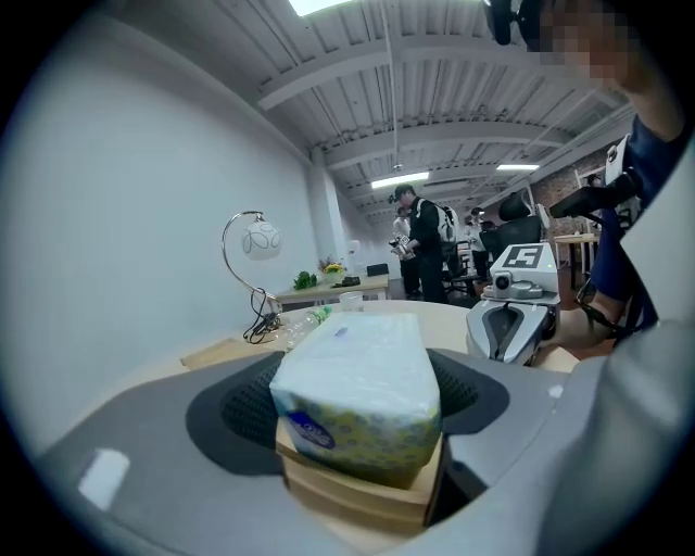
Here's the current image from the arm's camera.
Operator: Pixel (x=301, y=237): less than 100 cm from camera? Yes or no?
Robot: no
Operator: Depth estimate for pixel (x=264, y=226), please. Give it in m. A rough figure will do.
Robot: around 0.48 m
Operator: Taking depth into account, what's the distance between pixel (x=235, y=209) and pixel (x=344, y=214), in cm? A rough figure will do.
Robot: around 271 cm
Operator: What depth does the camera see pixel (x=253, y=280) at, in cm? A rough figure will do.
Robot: around 122 cm
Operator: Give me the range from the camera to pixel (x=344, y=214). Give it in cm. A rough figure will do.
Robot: around 354 cm
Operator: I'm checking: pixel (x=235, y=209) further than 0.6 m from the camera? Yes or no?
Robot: yes
